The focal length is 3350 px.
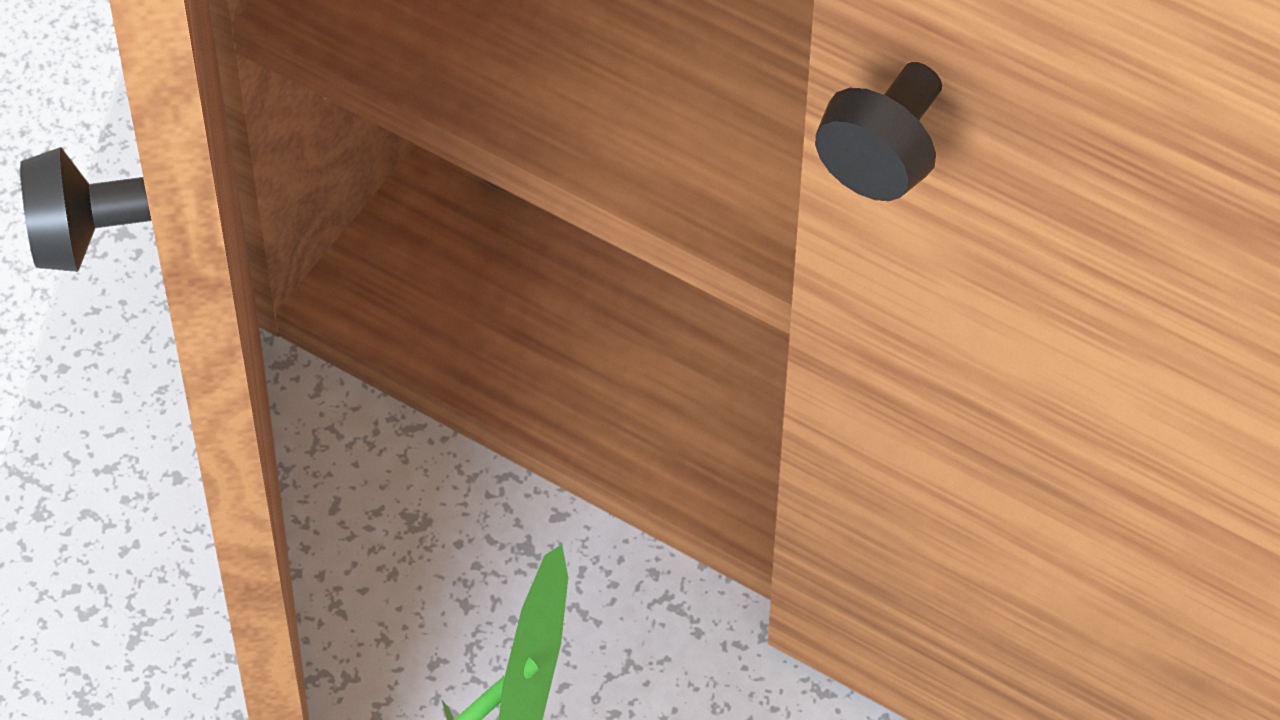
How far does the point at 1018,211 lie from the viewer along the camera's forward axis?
0.774 meters

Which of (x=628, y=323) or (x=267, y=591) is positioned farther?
(x=628, y=323)

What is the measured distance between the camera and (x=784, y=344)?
1051mm

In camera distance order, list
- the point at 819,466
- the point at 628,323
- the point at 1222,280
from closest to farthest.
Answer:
1. the point at 1222,280
2. the point at 819,466
3. the point at 628,323

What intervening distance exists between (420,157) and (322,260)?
5.1 centimetres

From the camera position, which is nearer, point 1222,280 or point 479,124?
point 1222,280

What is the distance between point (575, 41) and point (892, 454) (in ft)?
0.497

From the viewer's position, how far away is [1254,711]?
877 mm

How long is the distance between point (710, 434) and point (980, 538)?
16.0 cm

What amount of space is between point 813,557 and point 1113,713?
95mm

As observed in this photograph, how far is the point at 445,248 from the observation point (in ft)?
3.514

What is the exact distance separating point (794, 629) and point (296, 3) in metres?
0.233

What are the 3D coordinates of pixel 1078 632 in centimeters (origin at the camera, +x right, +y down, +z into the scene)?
(11.7, 7.3, 89.7)

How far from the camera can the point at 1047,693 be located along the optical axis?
3.053 ft

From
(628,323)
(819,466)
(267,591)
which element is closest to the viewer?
(267,591)

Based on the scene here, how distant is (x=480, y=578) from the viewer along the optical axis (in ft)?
3.340

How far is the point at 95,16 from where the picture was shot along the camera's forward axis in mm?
2190

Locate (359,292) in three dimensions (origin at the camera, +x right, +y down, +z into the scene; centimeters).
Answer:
(-8.9, -2.1, 106.1)

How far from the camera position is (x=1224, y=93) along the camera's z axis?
703 millimetres

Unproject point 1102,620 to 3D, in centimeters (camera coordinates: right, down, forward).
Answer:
(12.2, 6.9, 88.6)

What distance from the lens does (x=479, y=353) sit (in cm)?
104.8

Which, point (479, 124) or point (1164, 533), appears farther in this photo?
point (479, 124)

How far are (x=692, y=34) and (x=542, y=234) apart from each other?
0.152 meters
